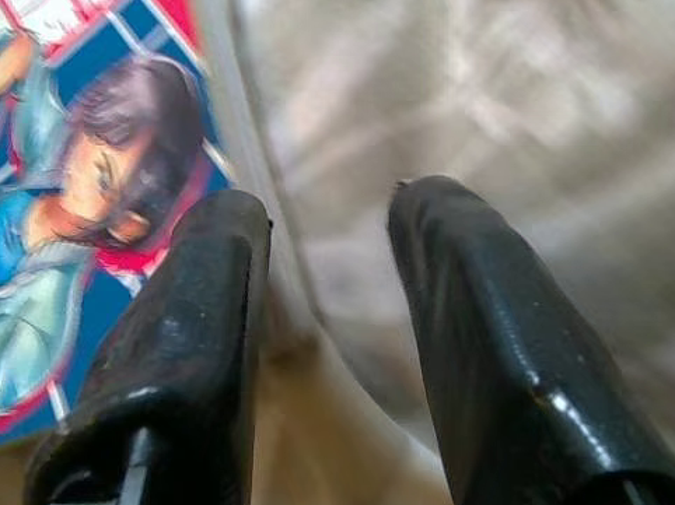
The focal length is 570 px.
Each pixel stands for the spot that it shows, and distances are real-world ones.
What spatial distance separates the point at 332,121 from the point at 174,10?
0.055m

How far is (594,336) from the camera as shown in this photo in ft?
0.247

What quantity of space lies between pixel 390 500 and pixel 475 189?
6.6 cm

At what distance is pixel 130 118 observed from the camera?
0.451 ft

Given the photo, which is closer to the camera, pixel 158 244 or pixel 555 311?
pixel 555 311

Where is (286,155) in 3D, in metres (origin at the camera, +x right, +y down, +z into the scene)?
(-0.011, -0.021, 0.118)

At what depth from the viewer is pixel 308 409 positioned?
0.119 meters

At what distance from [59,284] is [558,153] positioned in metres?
0.121

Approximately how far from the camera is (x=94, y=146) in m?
0.143

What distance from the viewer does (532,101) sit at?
0.096m

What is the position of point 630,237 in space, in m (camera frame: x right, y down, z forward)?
(0.045, -0.002, 0.086)

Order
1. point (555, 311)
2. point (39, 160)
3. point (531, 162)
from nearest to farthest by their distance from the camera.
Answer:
point (555, 311)
point (531, 162)
point (39, 160)

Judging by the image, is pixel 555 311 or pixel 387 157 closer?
pixel 555 311

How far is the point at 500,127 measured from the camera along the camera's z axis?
9.9 cm

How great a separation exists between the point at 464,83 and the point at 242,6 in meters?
0.055

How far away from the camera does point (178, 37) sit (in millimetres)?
133

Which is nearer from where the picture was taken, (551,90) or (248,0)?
(551,90)

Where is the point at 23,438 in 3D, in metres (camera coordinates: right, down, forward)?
(-0.080, 0.047, 0.139)

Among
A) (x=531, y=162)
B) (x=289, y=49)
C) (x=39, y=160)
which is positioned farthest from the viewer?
(x=39, y=160)

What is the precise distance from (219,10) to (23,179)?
77 millimetres

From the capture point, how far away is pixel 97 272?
13.6cm

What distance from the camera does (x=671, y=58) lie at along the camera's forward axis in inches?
3.28

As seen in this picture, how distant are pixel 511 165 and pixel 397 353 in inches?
1.57
